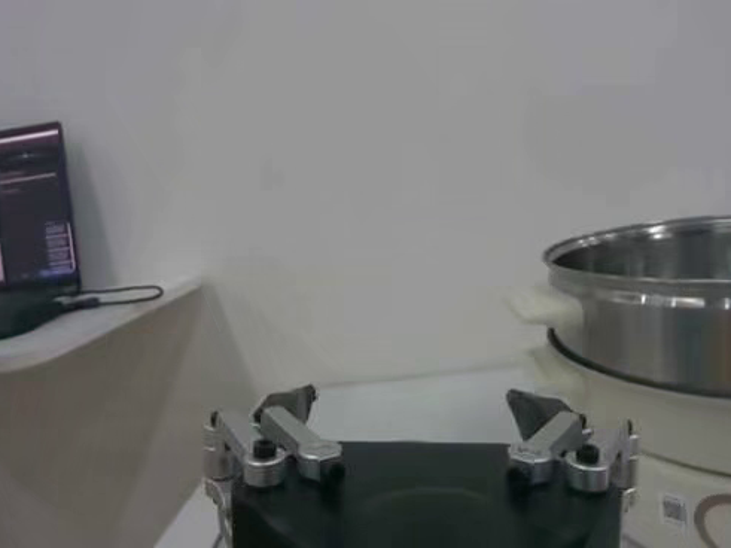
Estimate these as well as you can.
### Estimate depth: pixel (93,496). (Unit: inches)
34.8

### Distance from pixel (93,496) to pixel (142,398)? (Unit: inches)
8.8

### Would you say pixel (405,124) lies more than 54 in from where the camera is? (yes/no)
No

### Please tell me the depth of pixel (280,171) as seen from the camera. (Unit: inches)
28.8

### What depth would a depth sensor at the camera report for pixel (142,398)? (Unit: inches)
32.7

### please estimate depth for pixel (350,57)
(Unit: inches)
27.1

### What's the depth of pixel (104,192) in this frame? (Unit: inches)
30.4

